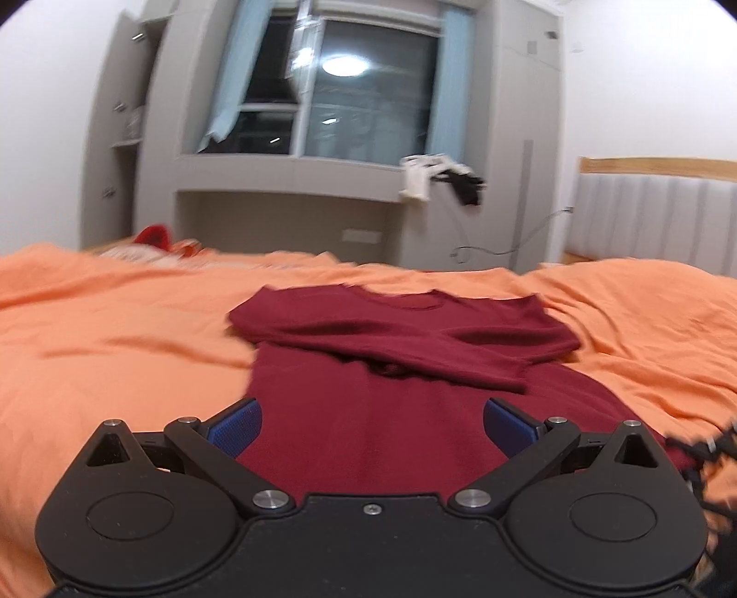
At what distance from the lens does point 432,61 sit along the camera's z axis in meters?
2.294

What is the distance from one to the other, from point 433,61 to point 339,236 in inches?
70.03

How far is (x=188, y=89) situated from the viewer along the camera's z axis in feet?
4.681

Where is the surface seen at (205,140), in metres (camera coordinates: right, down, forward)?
(-1.094, -1.124, 1.725)

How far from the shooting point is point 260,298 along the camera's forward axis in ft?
1.590

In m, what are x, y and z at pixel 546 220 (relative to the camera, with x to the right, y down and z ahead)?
(1.064, -0.646, 1.967)

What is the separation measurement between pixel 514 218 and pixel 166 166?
211.6cm

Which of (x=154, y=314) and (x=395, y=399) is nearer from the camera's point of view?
(x=395, y=399)

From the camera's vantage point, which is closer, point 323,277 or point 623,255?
point 323,277

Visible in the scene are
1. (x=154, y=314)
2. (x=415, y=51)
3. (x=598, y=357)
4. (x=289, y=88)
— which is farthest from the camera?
(x=415, y=51)

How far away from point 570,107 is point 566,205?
70.1 cm

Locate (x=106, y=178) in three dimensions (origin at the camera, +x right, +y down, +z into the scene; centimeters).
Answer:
(-171.6, -88.9, 149.5)

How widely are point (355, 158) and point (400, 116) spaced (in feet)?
1.729

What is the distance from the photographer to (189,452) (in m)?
0.073

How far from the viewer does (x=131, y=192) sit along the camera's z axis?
1808mm

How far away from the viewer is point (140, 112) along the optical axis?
1526mm

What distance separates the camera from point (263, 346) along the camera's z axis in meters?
0.338

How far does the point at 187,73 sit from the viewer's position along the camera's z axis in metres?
1.389

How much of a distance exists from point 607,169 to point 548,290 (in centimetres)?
110.6

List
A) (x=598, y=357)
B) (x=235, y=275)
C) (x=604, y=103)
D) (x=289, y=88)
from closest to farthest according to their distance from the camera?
(x=598, y=357), (x=235, y=275), (x=604, y=103), (x=289, y=88)

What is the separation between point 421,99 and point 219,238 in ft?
6.385

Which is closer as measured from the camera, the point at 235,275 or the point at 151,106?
the point at 235,275

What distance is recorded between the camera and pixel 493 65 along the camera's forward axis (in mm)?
1673
